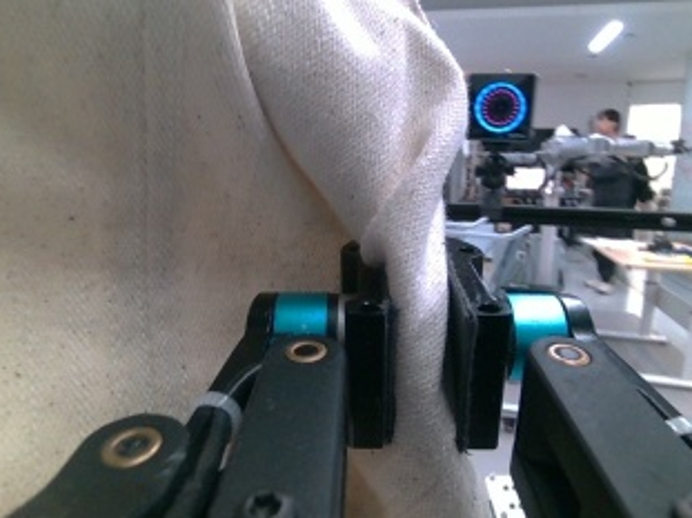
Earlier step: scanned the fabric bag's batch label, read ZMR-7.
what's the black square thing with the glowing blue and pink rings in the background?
It looks like a camera or sensor unit with a ring of lights, mounted on a stand.
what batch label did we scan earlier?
ZMR-7
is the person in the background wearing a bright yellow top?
No, their top is dark.
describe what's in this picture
A black gripper with teal parts has its jaws around a fold of cream woven fabric, with a person and equipment in a bright room behind.
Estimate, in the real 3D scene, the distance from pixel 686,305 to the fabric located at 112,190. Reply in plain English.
The segment joining pixel 686,305 and the fabric located at 112,190 has a length of 3520 mm.
